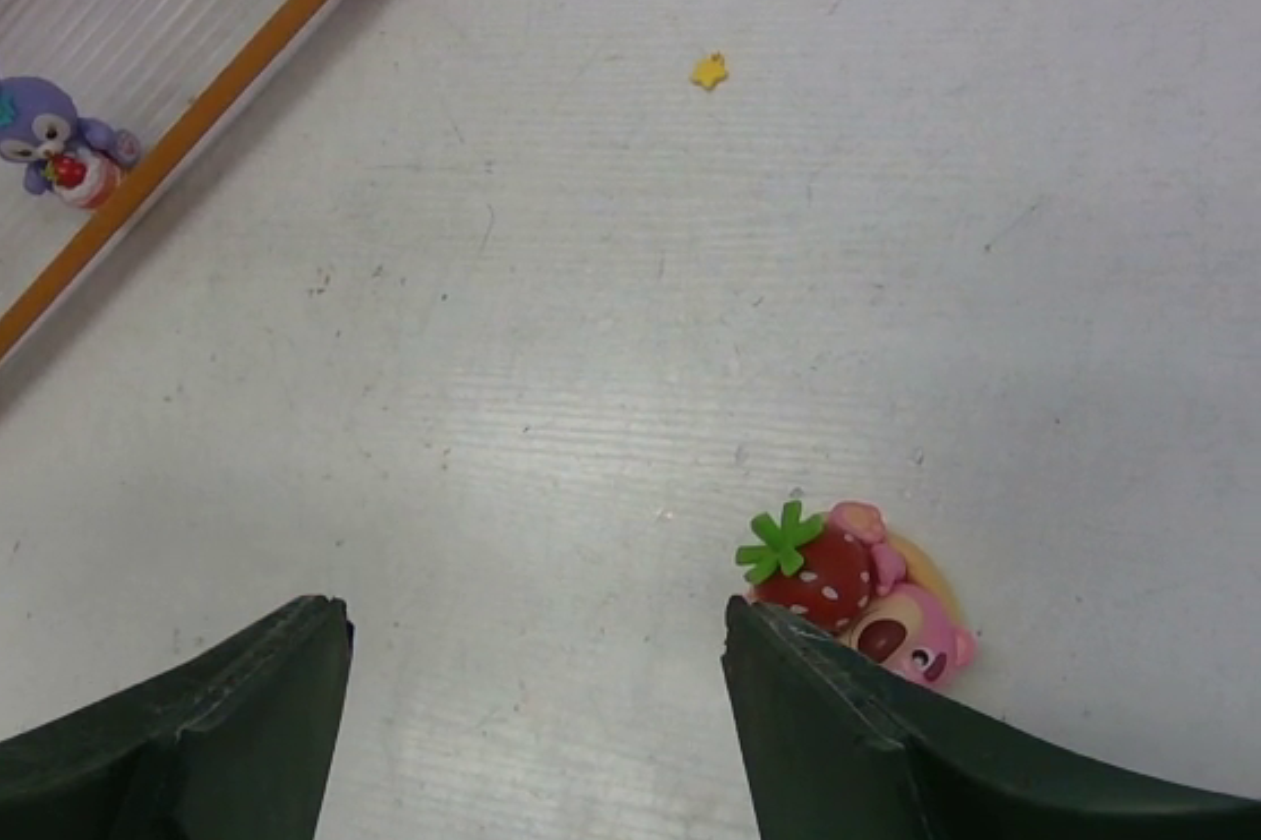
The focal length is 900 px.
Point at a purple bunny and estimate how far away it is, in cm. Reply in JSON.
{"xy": [32, 125], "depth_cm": 34.9}
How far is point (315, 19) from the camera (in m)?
0.373
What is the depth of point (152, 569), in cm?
36.0
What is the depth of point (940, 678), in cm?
23.2
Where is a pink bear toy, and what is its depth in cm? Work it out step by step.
Location: (908, 635)
Endpoints: (873, 602), (948, 678)
Size in pixels = sqrt((948 - 873)**2 + (678 - 602)**2) = 107 px
True size ~ 2.7 cm
Depth = focal length * true size / size in pixels = 900 * 2.7 / 107 = 22.7 cm
